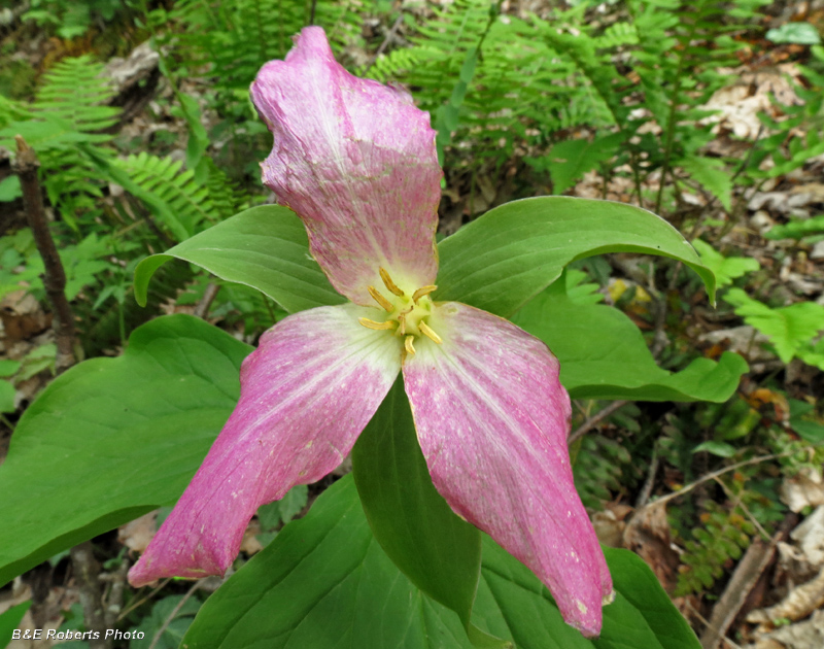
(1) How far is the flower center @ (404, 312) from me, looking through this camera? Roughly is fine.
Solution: 10 cm
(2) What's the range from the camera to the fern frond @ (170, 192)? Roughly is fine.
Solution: 21 cm
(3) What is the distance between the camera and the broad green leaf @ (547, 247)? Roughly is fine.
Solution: 10 cm
